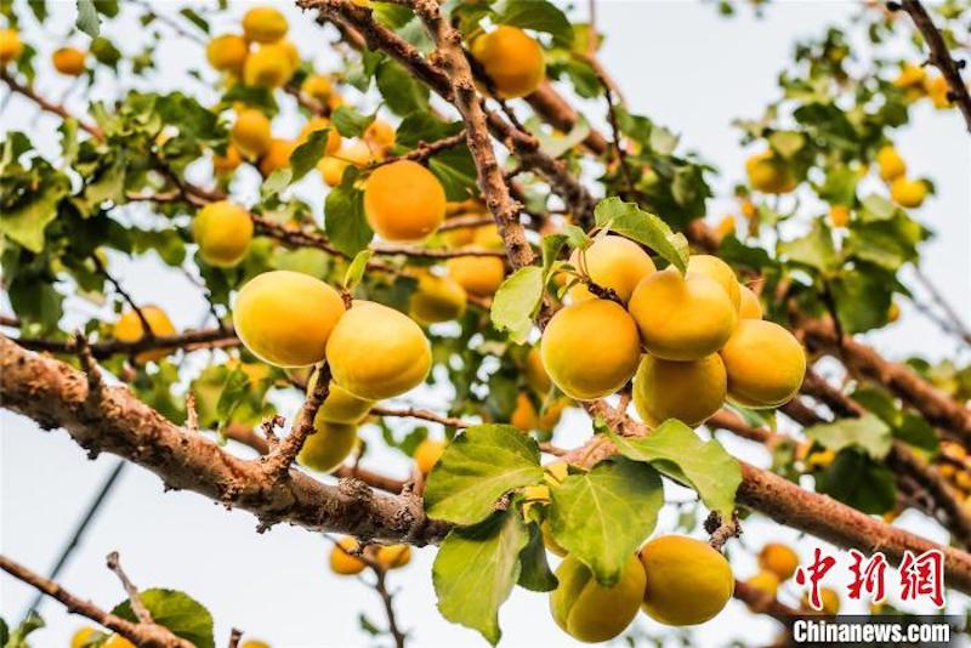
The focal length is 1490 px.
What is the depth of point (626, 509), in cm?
56.9
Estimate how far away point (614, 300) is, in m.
0.625
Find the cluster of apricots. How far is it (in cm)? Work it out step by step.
Pixel: (669, 336)
Edges: (557, 312), (805, 370)
Size in pixels = sqrt((805 - 557)^2 + (370 - 312)^2) = 255 px
Physical size ≈ 10.7 cm
Depth = focal length * physical size / size in pixels = 1490 * 10.7 / 255 = 62.5 cm
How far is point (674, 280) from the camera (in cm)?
61.2
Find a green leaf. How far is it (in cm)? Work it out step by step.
Pixel: (606, 513)
Edges: (574, 555), (645, 464)
Size in pixels = sqrt((645 - 574)^2 + (555 - 464)^2) = 115 px
Physical size ≈ 4.4 cm
Depth = focal length * physical size / size in pixels = 1490 * 4.4 / 115 = 57.0 cm
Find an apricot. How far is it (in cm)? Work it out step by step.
Pixel: (287, 317)
Edges: (233, 314), (340, 318)
Size in pixels = sqrt((340 - 233)^2 + (318 - 314)^2) = 107 px
Physical size ≈ 4.5 cm
Depth = focal length * physical size / size in pixels = 1490 * 4.5 / 107 = 62.7 cm
